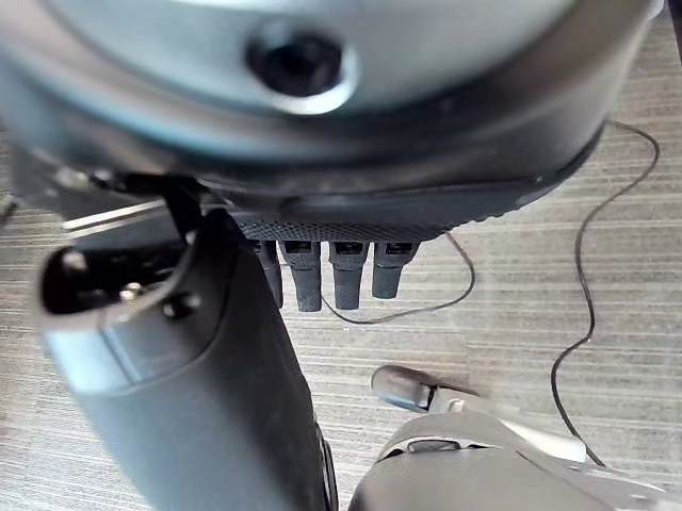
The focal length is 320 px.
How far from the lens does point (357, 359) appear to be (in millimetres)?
668

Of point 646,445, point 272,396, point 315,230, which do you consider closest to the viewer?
point 272,396

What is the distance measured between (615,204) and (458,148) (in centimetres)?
75.0

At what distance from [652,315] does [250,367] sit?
0.763 metres

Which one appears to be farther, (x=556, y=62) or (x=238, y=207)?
(x=238, y=207)

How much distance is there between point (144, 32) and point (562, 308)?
0.719 m

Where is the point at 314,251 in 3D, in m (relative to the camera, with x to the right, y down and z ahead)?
(-0.010, -0.006, 0.126)

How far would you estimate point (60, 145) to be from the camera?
0.047 metres

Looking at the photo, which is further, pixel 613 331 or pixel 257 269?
pixel 613 331

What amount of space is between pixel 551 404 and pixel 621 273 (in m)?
0.273

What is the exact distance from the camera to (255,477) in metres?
0.061

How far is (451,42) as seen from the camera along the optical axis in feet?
0.147

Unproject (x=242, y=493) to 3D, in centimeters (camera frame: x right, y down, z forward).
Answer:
(-1.8, 4.3, 6.1)

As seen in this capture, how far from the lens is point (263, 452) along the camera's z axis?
6.1 centimetres

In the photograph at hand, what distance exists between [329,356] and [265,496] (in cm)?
63.7

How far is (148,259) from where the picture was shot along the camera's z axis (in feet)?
0.186

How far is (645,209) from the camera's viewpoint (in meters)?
0.594

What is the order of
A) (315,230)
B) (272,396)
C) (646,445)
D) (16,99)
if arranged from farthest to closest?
(646,445) > (315,230) > (272,396) > (16,99)

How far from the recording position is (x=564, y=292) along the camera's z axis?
23.68 inches

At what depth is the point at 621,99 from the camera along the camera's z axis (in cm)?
63.4

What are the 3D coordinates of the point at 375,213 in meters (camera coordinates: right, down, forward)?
(0.008, -0.013, 0.075)

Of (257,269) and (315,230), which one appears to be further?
(315,230)

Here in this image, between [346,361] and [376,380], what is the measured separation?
0.242 ft
